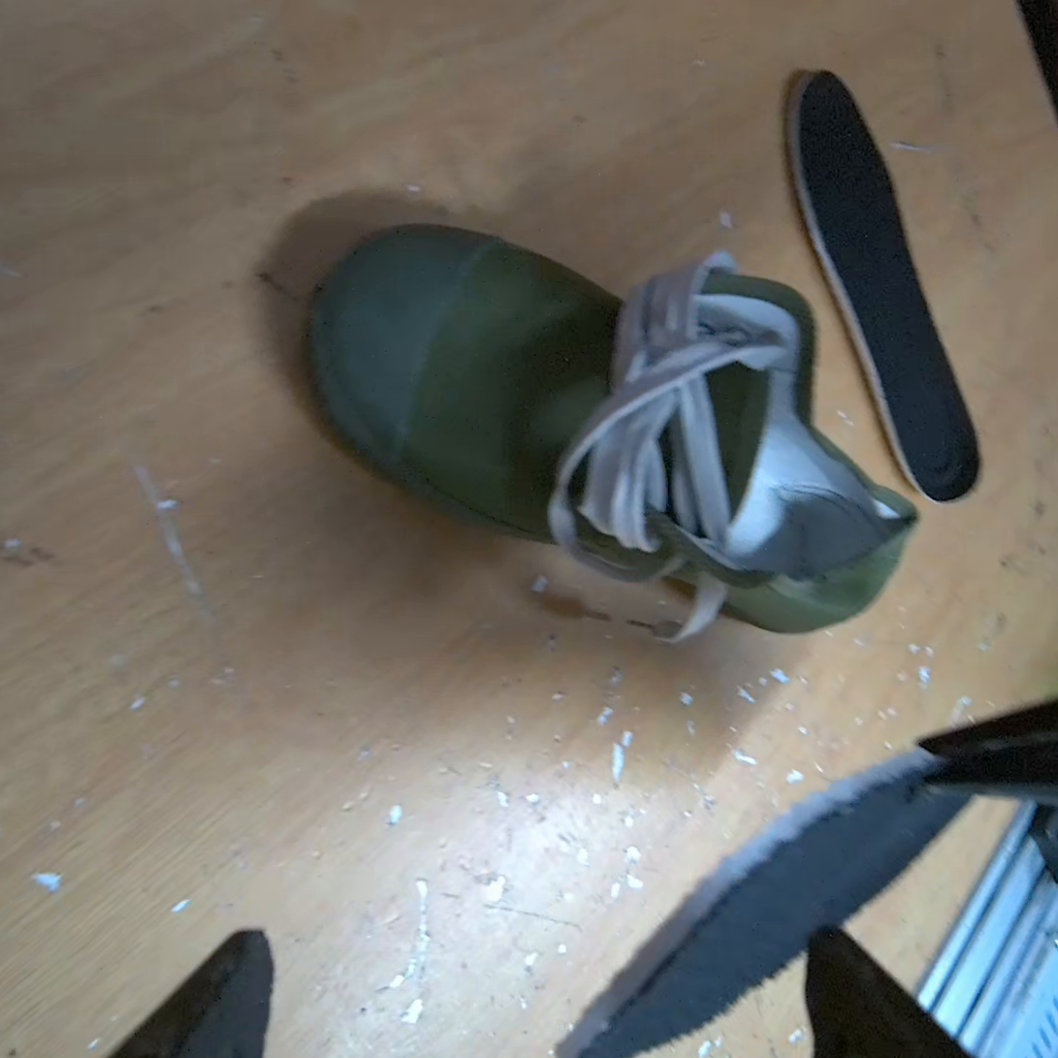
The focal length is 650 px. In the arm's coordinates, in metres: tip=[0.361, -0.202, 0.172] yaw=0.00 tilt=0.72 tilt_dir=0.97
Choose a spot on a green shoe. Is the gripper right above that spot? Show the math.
Green shoe: pixel (600, 426)
Going straight down, the gripper lands at: (320, 779)
Offset right in the picture: about 0.067 m
Offset up in the picture: about 0.108 m
Picture right, in the arm's axes = (cos(yaw), sin(yaw)) = (cos(0.00), sin(0.00)) = (1.000, 0.000)
Picture up, in the arm's axes = (-sin(yaw), cos(yaw)) = (0.000, 1.000)
Move = offset right * picture right + offset up * picture up = 0.067 * (1.000, 0.000) + 0.108 * (0.000, 1.000) = (0.067, 0.108) m
Target = tip + move = (0.361, -0.202) + (0.067, 0.108) = (0.428, -0.094) m
Distance to move = sqrt(0.067^2 + 0.108^2) = 0.127 m
Lined up (within 0.02 m)? 0.127 >= 0.02, so no
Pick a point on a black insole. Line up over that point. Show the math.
Black insole: pixel (846, 191)
Going straight down, the gripper lands at: (320, 779)
Offset right in the picture: about 0.283 m
Offset up in the picture: about 0.294 m
Picture right, in the arm's axes = (cos(yaw), sin(yaw)) = (cos(0.00), sin(0.00)) = (1.000, 0.000)
Picture up, in the arm's axes = (-sin(yaw), cos(yaw)) = (0.000, 1.000)
Move = offset right * picture right + offset up * picture up = 0.283 * (1.000, 0.000) + 0.294 * (0.000, 1.000) = (0.283, 0.294) m
Target = tip + move = (0.361, -0.202) + (0.283, 0.294) = (0.644, 0.092) m
Distance to move = sqrt(0.283^2 + 0.294^2) = 0.408 m
Lined up before the move (within 0.02 m)? 0.408 >= 0.02, so no
